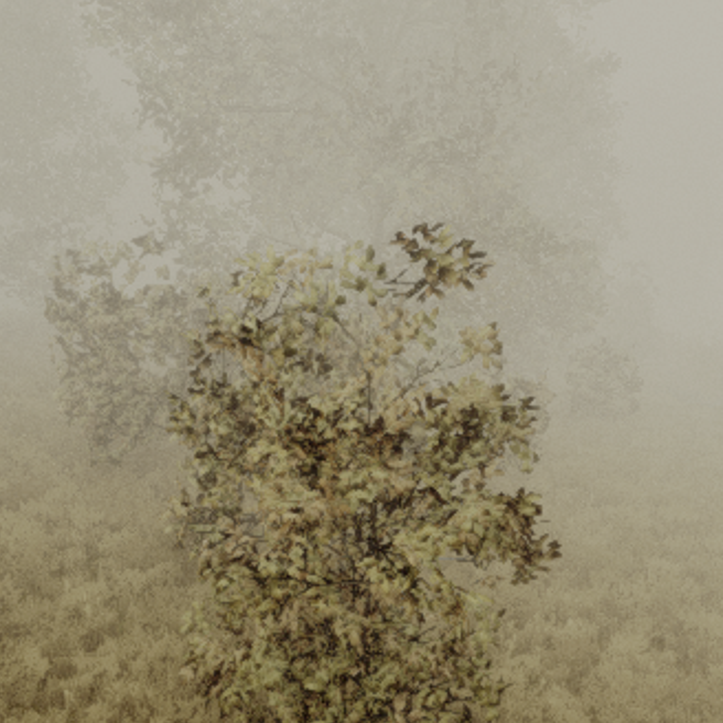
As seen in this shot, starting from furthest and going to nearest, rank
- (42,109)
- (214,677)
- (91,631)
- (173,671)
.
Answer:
(42,109) > (91,631) > (173,671) > (214,677)

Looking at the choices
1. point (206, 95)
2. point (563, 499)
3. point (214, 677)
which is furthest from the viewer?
point (206, 95)

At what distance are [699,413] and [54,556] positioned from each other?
62.0ft

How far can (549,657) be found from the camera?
7171mm

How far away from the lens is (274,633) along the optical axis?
4720mm

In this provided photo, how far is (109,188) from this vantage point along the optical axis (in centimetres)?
2921

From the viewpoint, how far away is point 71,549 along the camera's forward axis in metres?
9.10

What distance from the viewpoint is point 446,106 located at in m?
15.5

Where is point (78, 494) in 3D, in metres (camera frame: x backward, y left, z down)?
(-11.31, 4.59, 2.21)

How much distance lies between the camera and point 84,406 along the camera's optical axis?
1273cm

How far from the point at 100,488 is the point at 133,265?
12.5 feet

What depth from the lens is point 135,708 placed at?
629cm

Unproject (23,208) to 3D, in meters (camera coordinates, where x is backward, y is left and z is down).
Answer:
(-29.29, 13.46, -5.88)

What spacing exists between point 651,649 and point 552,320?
45.9 ft

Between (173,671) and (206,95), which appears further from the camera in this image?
(206,95)

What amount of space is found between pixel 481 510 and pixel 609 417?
17.9 metres

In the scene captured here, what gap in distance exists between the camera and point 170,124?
54.9ft

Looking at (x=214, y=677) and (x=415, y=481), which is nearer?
(x=415, y=481)

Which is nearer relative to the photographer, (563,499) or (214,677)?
(214,677)

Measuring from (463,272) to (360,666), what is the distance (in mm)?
2356

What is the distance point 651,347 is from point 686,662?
26.2 meters
